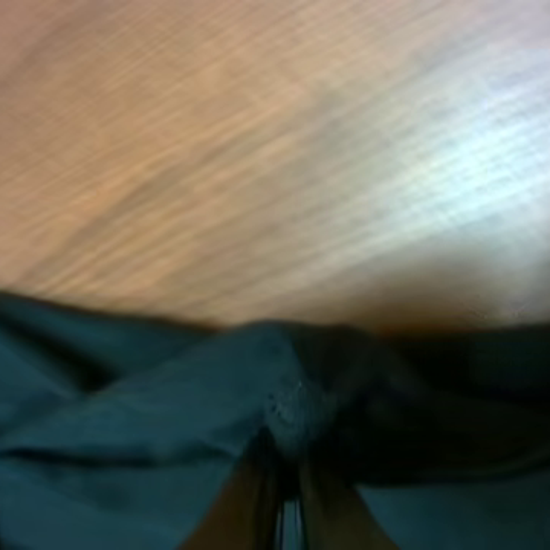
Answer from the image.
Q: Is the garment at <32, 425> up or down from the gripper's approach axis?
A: down
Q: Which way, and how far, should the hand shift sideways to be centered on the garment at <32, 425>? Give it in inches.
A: 6.0 inches to the left
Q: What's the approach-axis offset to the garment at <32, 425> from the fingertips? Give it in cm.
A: 15.7 centimeters
